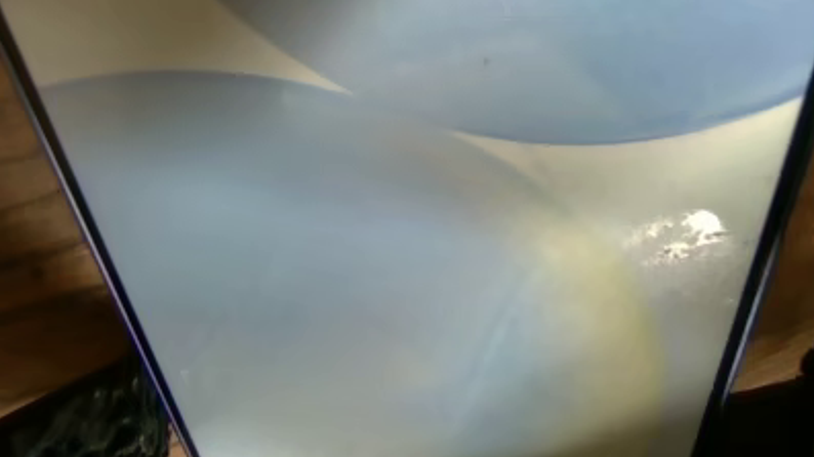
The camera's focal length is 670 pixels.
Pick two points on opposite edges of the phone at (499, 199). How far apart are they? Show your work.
True span ≈ 8.8 cm
Edge pixels: (75, 208), (794, 194)
Span in pixels = √((794 − 75)² + (208 − 194)²) = 719 px
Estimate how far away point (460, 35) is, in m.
0.07
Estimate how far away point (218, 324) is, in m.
0.09
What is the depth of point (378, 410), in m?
0.10
